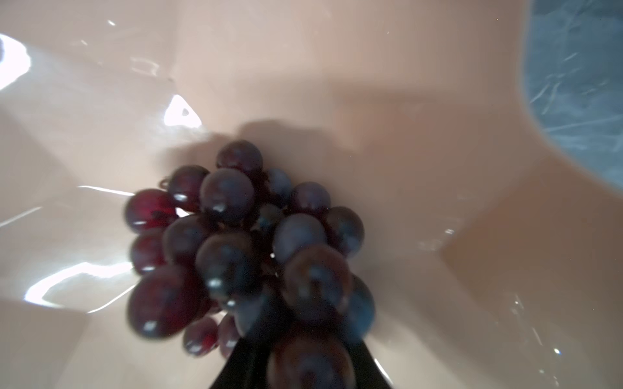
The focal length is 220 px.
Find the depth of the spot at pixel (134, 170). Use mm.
The spot at pixel (134, 170) sits about 98 millimetres away.
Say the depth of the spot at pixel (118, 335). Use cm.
Depth: 11.7 centimetres.
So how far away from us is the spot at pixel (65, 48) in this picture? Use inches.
Its depth is about 2.7 inches.
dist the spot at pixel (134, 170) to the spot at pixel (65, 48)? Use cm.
Straight line: 4.5 centimetres.
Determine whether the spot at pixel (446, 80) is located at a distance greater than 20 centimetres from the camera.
no
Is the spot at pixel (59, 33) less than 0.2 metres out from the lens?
yes
